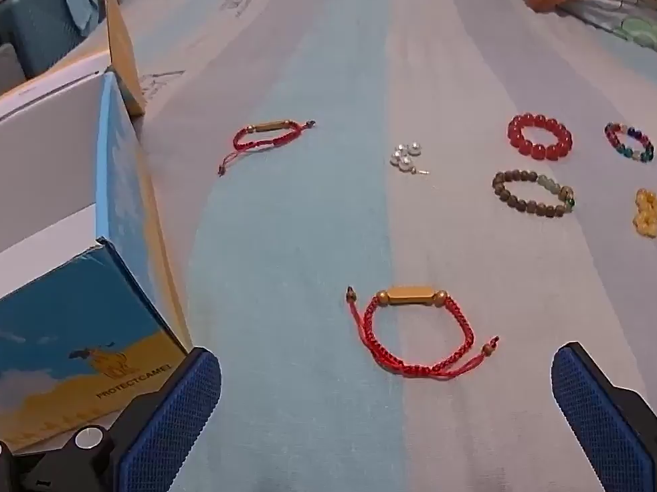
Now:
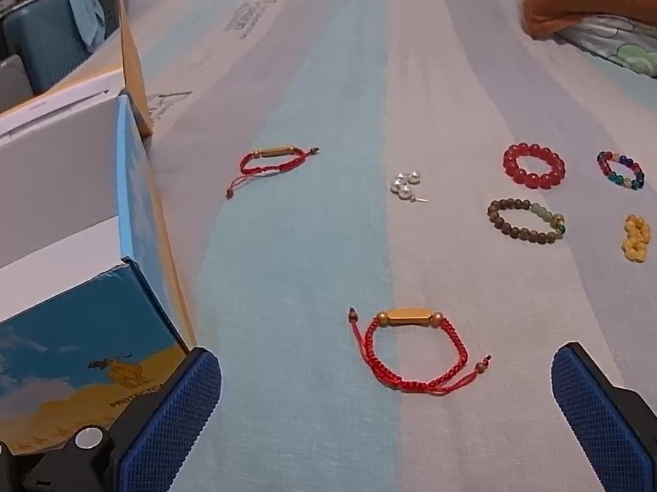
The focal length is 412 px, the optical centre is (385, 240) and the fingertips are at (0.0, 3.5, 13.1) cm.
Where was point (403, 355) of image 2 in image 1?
[405, 337]
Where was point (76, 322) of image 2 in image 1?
[54, 310]
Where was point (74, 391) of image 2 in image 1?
[57, 383]
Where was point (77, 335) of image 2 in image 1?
[56, 325]
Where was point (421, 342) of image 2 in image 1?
[423, 323]
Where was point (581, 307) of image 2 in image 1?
[591, 285]
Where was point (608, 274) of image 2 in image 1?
[619, 250]
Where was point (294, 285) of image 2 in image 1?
[290, 266]
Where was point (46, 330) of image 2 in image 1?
[23, 320]
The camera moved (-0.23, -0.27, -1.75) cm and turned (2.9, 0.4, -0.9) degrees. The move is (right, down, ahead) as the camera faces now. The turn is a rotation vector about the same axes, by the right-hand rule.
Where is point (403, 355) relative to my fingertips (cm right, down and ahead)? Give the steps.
Match in image 1: (405, 337)
Lens distortion: small
With the camera's turn undone = (405, 337) rotated by (-2.9, -0.4, 0.9) degrees = (401, 360)
Disparity in y = 360 − 355 = 5 px, too small to triangulate
Estimated depth ≈ 25.1 cm
Right of the camera ≈ 1.2 cm
Down from the camera ≈ 7.2 cm
From the fingertips = (right, down, depth) − fingertips = (1.2, 7.2, 25.1) − (0.0, 3.5, 13.1) = (1.2, 3.7, 12.0) cm
Would closing now pinch that exact spot? no
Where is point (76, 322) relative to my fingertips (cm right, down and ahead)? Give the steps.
Match in image 1: (54, 310)
Lens distortion: too large to triangulate
Estimated depth ≈ 15.1 cm
Right of the camera ≈ -14.5 cm
Down from the camera ≈ 3.9 cm
From the fingertips = (right, down, depth) − fingertips = (-14.5, 3.9, 15.1) − (0.0, 3.5, 13.1) = (-14.5, 0.4, 2.0) cm
Would closing now pinch that exact spot? no
